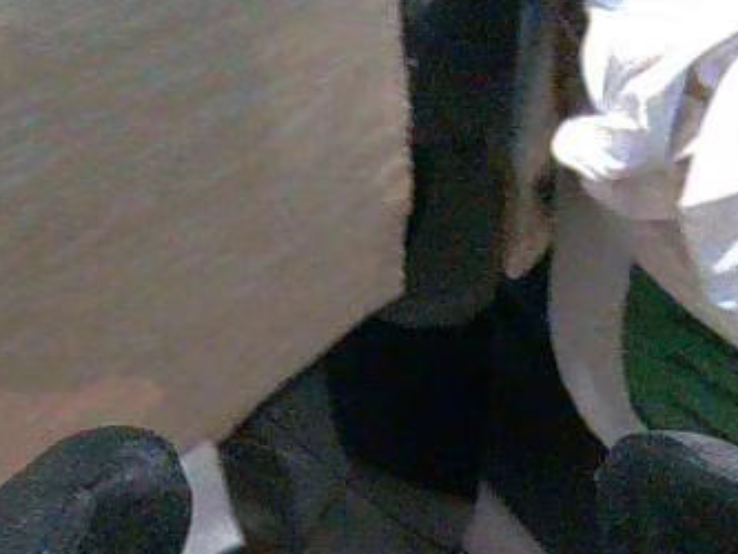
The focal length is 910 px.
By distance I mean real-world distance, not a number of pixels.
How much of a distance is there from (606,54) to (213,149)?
0.620 ft

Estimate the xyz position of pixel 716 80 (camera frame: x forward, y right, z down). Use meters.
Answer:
(0.376, 0.140, -0.078)

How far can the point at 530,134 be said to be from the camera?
53.7cm

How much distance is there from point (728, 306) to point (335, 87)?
0.653 feet

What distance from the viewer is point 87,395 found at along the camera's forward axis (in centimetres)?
30.3

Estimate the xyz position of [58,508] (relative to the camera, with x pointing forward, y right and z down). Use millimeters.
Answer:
(72, -26, 19)

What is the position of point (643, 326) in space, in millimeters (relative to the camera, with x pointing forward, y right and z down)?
(559, 169, 32)

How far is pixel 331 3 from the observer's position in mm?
311

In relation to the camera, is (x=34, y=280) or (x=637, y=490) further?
(x=34, y=280)

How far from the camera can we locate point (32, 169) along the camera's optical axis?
0.243m

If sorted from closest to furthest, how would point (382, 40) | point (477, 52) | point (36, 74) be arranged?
1. point (36, 74)
2. point (382, 40)
3. point (477, 52)

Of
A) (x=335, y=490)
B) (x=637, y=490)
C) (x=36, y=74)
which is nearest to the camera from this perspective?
(x=637, y=490)

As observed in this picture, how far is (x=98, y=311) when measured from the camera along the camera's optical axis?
289mm

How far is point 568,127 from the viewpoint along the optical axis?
0.401 m

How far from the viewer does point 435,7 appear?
1.423 ft

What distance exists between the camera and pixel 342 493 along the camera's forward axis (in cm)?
91.9

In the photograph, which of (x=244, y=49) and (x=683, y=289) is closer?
(x=244, y=49)

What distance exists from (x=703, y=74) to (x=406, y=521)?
62.2 centimetres

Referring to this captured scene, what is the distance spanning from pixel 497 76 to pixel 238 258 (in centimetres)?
21.3

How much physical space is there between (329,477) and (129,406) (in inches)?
24.45

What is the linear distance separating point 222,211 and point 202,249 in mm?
15

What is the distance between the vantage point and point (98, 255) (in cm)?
27.7

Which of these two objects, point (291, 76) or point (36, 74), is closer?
point (36, 74)
